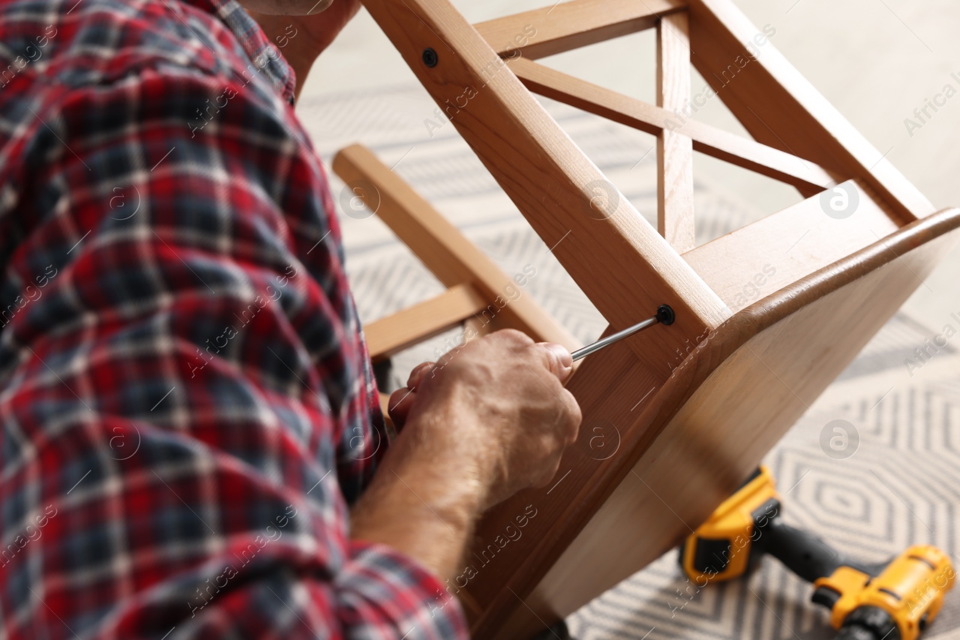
Question: Is the screwdriver in front of the drill handle, as seen from the camera? Reply YES or NO.
Answer: YES

Question: Does pixel (109, 161) or pixel (947, 337) sit farther from the camera?
Answer: pixel (947, 337)

Question: Checking: how far is pixel (863, 224) from my camera right now?
Answer: 87.8 cm

Question: Could you work out the distance between the screwdriver at pixel (627, 332) and the drill handle at pixel (806, 552)?
Answer: 53.7 cm

Question: Calculate the distance from pixel (947, 337) to pixel (109, 161).
Answer: 131.7 cm

Question: I'd like the distance from the camera to pixel (77, 408).
Answer: 53.8 cm

